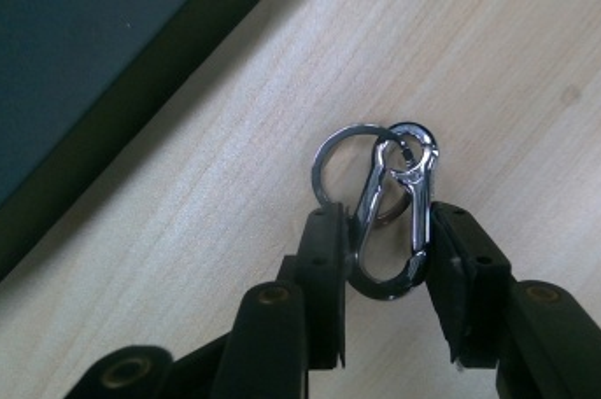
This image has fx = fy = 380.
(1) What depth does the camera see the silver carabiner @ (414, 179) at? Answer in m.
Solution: That's 0.091 metres.
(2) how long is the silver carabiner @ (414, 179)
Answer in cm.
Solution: Maybe 4.8 centimetres.
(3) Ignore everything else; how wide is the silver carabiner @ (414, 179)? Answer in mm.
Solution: Around 17 millimetres, I'd say.
